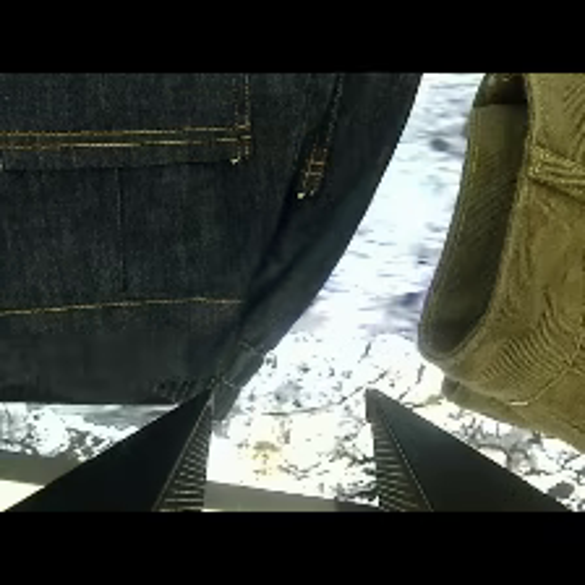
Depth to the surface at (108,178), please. 30.7 centimeters
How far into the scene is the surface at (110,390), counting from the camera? 33.5 centimeters
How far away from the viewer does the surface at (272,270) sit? 30.6 centimeters
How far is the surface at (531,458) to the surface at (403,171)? 15.6 centimeters
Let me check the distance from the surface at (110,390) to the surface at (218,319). 7.2 centimeters
